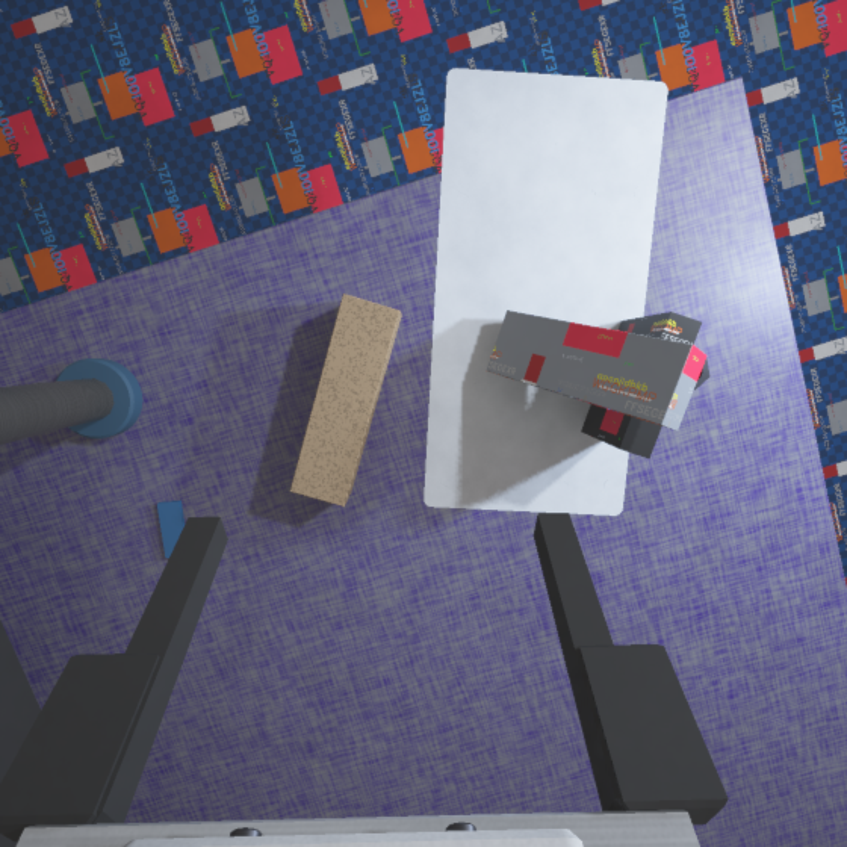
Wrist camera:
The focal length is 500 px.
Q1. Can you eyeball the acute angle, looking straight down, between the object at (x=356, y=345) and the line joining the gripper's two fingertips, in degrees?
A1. Approx. 73°.

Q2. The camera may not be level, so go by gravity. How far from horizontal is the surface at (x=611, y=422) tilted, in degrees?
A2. Approx. 90°.

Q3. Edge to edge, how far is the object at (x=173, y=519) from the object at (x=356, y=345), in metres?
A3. Approx. 0.15 metres.

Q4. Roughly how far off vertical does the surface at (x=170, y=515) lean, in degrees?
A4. Approx. 90°.

